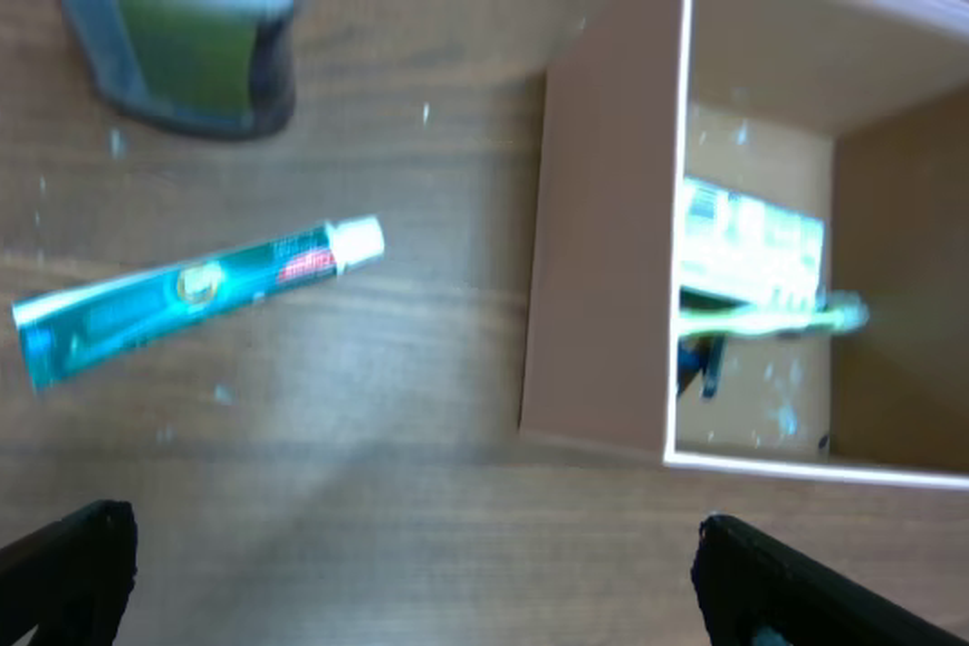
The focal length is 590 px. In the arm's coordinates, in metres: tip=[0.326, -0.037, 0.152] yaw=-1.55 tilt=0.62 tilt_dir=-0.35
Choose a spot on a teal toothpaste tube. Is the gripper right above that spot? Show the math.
Teal toothpaste tube: pixel (80, 324)
Going straight down, the gripper lands at: (311, 447)
Gap right in the picture ≈ -0.091 m
Gap up in the picture ≈ 0.048 m
Picture right, in the arm's axes = (cos(yaw), sin(yaw)) = (cos(-1.55), sin(-1.55)) = (0.021, -1.000)
Picture up, in the arm's axes = (-sin(yaw), cos(yaw)) = (1.000, 0.021)
Move = gap right × picture right + gap up × picture up = -0.091 × (0.021, -1.000) + 0.048 × (1.000, 0.021) = (0.046, 0.092) m
New position = tip + move = (0.326, -0.037) + (0.046, 0.092) = (0.372, 0.055) m
Length of the move = √(0.046² + 0.092²) = 0.103 m
Lined up (within 0.02 m)? 0.103 ≥ 0.02, so no
